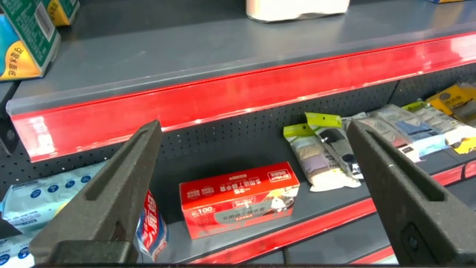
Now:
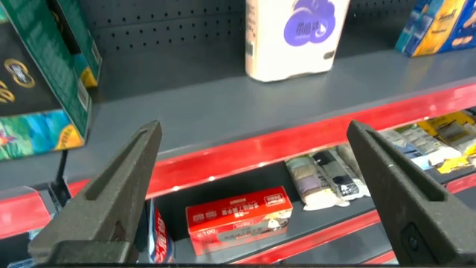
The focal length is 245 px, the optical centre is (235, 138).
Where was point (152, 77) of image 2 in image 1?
[137, 21]
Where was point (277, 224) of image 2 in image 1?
[281, 204]
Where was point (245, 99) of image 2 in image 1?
[247, 37]
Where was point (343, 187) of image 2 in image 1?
[354, 165]
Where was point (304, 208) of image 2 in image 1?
[311, 189]
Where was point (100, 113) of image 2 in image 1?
[68, 49]
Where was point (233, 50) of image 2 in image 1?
out of view
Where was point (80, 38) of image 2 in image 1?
out of view
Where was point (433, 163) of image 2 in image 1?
[450, 142]
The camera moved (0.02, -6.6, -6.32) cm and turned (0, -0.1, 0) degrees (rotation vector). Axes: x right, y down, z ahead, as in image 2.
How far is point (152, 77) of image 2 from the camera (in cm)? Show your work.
Match in image 1: (137, 21)
Lens distortion: small
Corrected for the turn = (137, 21) rotated by (0, 0.1, 0) degrees = (137, 21)
Parallax in y = 21 - 77 = -56 px
Pixels from centre = 21 - 138 = -117 px
Depth = (focal length · move down - pixels from centre · move ahead) / parallax = (245 · (-6.6) - (-117) · (-6.32)) / (-56) = (-1617 - 739.44) / (-56) = -2356.44 / (-56) = 42.1 cm
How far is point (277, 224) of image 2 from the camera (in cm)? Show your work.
Match in image 1: (281, 204)
Lens distortion: small
Corrected for the turn = (281, 204) rotated by (0, 0.1, 0) degrees = (281, 204)
Parallax in y = 204 - 224 = -20 px
Pixels from centre = 204 - 138 = 66 px
Depth = (focal length · move down - pixels from centre · move ahead) / parallax = (245 · (-6.6) - 66 · (-6.32)) / (-20) = (-1617 - (-417.12)) / (-20) = -1199.88 / (-20) = 60.0 cm
